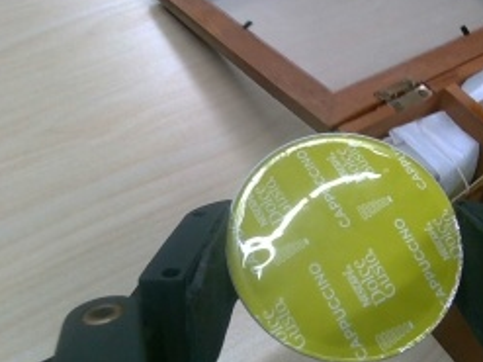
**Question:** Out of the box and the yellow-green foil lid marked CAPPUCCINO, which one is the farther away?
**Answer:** The box.

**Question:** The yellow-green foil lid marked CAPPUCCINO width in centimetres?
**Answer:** 4.8 cm.

